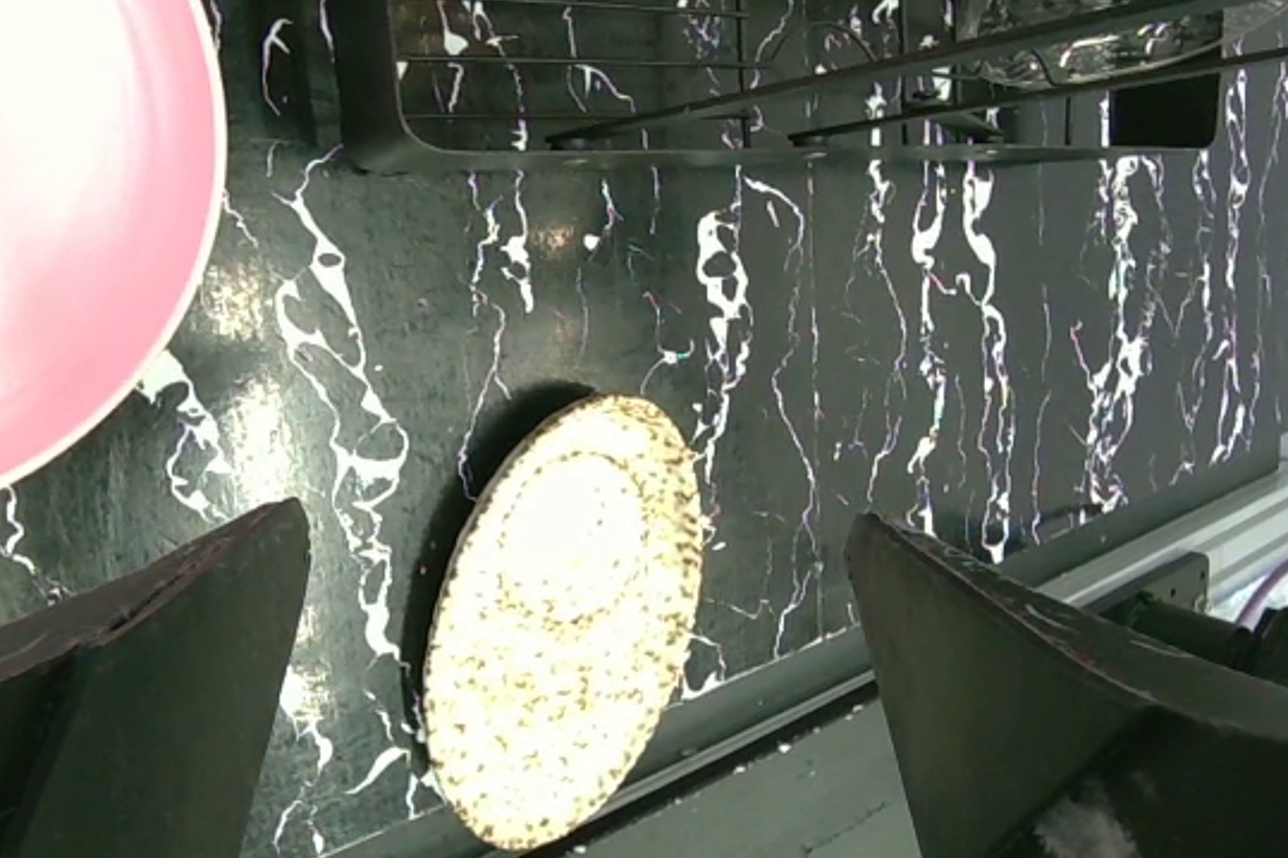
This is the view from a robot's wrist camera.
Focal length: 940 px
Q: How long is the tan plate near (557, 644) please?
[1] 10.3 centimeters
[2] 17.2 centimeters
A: [2] 17.2 centimeters
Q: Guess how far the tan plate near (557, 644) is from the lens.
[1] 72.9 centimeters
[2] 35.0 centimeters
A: [2] 35.0 centimeters
